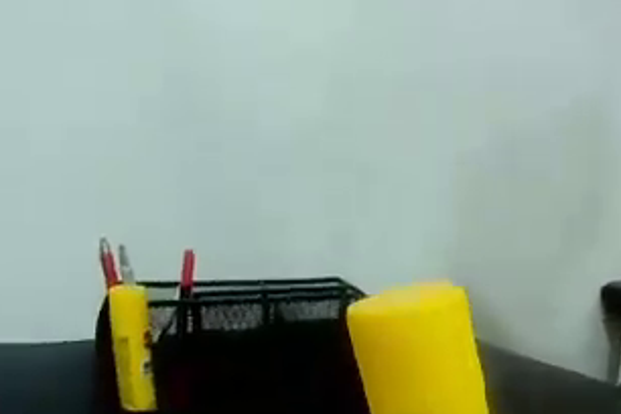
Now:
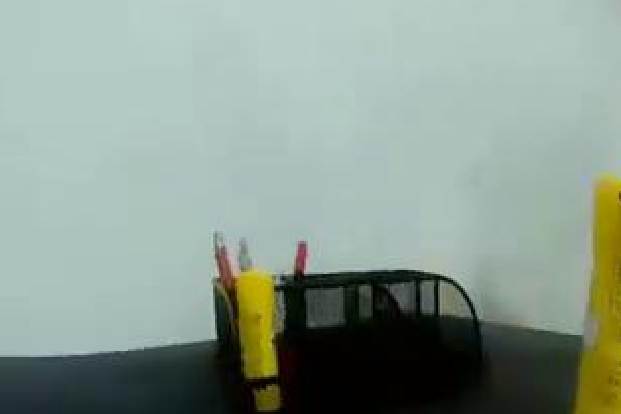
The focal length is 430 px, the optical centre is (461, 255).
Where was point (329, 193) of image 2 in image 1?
[281, 181]
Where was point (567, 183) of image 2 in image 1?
[570, 176]
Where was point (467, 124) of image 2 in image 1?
[452, 106]
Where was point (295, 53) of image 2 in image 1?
[250, 26]
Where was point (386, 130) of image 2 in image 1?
[352, 111]
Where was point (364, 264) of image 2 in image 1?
[319, 261]
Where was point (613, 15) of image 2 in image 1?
out of view
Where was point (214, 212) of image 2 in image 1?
[151, 201]
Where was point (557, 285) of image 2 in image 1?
[551, 287]
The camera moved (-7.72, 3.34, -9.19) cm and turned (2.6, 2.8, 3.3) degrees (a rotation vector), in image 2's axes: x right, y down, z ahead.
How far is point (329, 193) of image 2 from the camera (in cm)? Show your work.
Same point in image 1: (281, 181)
Lens distortion: too large to triangulate
Depth ≈ 63.3 cm
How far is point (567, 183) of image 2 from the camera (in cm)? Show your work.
Same point in image 1: (570, 176)
Lens distortion: small
Corrected for the turn = (570, 176) rotated by (-2.6, -2.8, -3.3) degrees = (543, 191)
Shift in x = 543 - 567 = -24 px
Pixels from centre = 543 - 461 = 82 px
Depth = (focal length × move right - pixels from centre × move ahead) / shift = (430 × (-7.72) - 82 × (-9.19)) / (-24) = (-3319.6 - (-753.58)) / (-24) = -2566.02 / (-24) = 106.9 cm
